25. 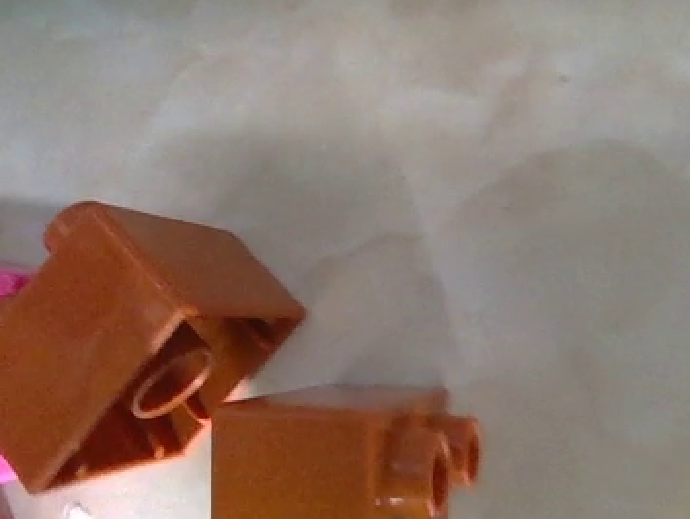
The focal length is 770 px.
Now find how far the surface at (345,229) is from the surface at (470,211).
About 1.9 cm
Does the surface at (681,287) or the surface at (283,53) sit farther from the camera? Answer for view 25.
The surface at (283,53)
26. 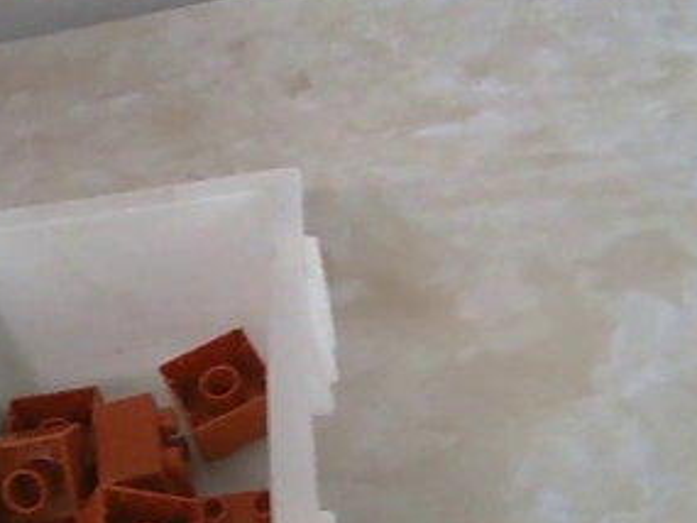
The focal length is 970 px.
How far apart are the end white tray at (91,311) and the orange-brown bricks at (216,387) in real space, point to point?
About 5.0 cm
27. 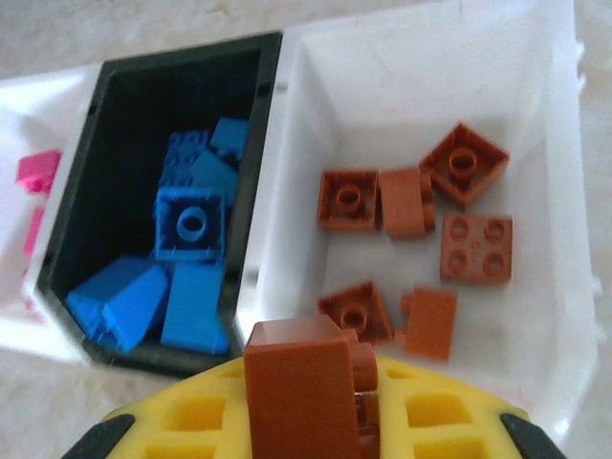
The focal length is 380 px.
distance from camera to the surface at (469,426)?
About 5.9 cm
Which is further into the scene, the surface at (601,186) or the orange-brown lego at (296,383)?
The surface at (601,186)
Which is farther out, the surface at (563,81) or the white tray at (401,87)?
The white tray at (401,87)
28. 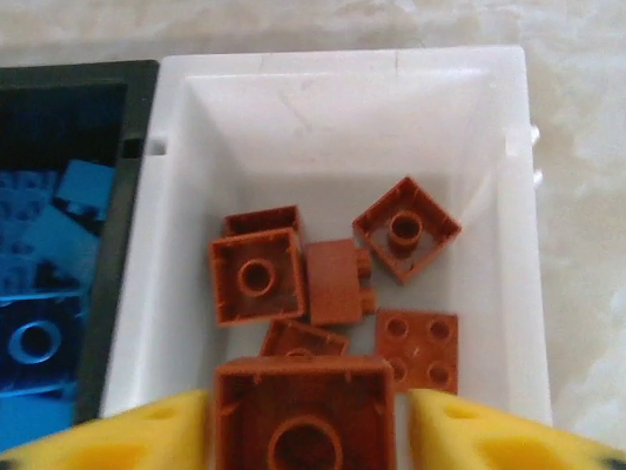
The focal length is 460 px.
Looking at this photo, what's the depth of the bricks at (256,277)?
About 17.4 cm
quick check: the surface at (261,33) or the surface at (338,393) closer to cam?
The surface at (338,393)
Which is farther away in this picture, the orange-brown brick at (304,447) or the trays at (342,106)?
The trays
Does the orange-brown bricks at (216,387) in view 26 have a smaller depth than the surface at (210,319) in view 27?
No
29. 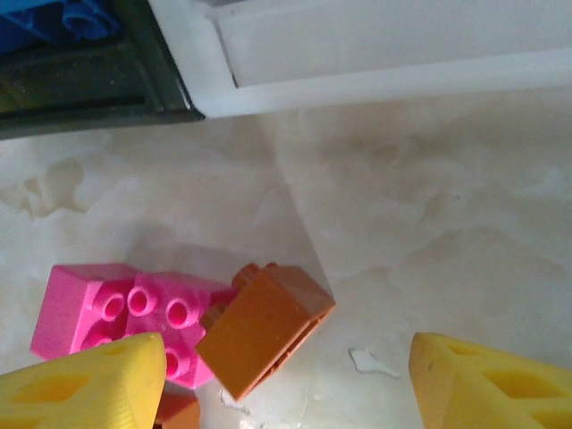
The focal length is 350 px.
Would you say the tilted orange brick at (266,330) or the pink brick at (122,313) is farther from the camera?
The pink brick
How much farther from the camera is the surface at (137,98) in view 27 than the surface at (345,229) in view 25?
11.9 cm
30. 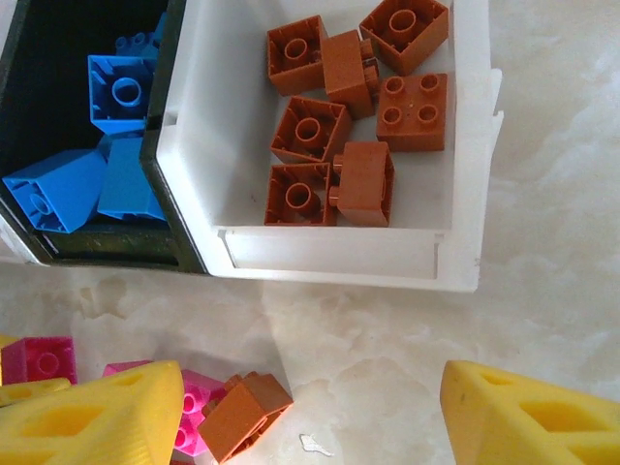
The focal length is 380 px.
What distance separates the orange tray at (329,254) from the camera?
About 15.8 cm
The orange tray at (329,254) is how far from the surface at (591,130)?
About 13.3 cm
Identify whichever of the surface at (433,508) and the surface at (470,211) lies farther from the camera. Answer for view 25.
The surface at (470,211)
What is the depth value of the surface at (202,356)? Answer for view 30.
About 21.2 cm
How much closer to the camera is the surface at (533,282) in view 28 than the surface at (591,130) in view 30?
4.7 cm
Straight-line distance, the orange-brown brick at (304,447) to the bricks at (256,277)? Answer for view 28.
About 8.7 cm
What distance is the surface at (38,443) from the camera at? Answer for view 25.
About 9.6 cm
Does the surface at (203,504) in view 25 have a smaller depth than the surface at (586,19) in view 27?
Yes
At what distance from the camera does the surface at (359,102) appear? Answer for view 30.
About 19.3 cm
